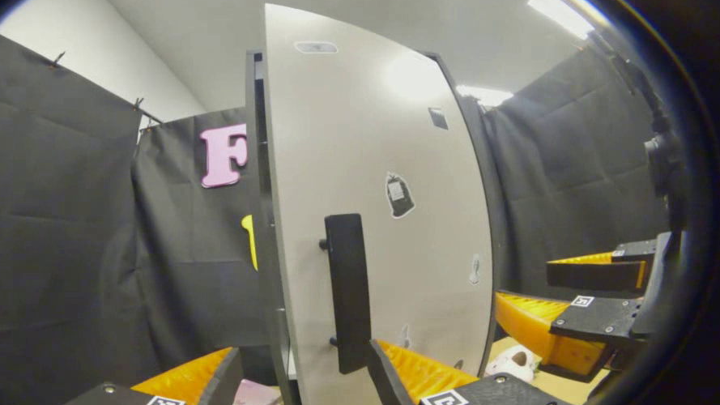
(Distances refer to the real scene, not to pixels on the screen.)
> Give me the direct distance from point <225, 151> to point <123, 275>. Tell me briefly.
Roughly 783 mm.
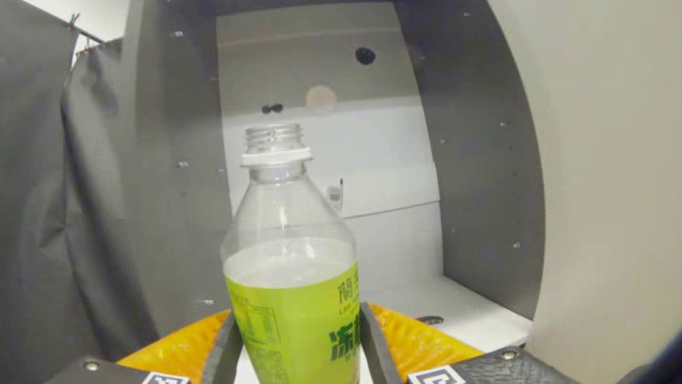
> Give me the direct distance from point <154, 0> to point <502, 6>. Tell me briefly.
Roughly 389 mm.
